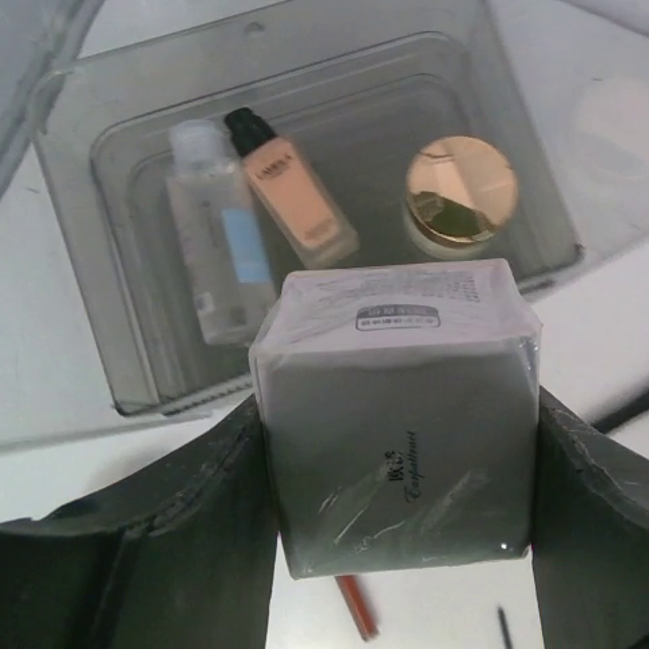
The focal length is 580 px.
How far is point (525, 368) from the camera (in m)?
0.110
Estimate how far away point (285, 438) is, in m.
0.112
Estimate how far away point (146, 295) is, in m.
0.288
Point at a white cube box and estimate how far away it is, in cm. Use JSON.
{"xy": [395, 348], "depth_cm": 10.7}
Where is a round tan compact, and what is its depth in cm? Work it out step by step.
Location: (459, 179)
Edges: (406, 198), (517, 198)
Apparent size = 517 - 406 = 111 px
Real size ≈ 5.7 cm
Depth = focal length * real size / apparent size = 580 * 5.7 / 111 = 29.8 cm
